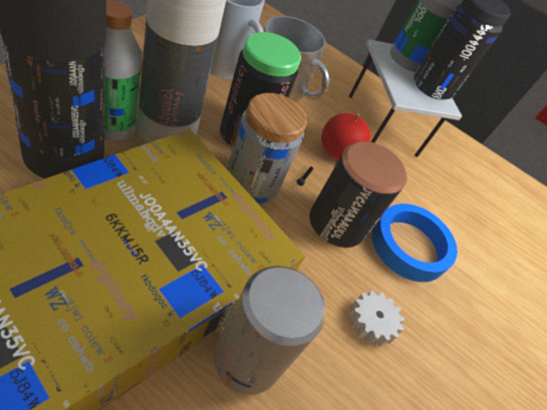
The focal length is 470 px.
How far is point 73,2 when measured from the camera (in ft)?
1.180

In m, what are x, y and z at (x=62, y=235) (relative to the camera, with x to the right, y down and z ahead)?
(-0.183, 0.026, 0.398)

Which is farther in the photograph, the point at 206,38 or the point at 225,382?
the point at 206,38

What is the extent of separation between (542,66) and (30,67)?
1.435 metres

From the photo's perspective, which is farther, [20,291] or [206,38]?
[206,38]

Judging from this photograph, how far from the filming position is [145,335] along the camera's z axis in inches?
14.34

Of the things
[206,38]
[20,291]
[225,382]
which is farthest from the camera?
[206,38]

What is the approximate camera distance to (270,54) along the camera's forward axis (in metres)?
0.523

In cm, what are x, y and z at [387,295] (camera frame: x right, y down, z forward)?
(13.0, 10.3, 53.5)

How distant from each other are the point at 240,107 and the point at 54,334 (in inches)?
12.98

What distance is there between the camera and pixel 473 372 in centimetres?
50.4

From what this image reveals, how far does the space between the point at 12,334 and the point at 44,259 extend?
0.221 feet

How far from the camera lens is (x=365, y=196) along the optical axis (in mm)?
487

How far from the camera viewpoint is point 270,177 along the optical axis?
52.5 cm

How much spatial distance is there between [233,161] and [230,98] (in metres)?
0.090

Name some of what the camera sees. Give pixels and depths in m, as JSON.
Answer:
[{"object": "can", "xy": [357, 193], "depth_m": 0.488}, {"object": "jar", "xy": [461, 44], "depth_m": 0.586}, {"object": "bottle", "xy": [432, 15], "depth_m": 0.622}]

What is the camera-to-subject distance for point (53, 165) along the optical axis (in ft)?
1.583

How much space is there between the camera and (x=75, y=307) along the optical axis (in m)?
0.362
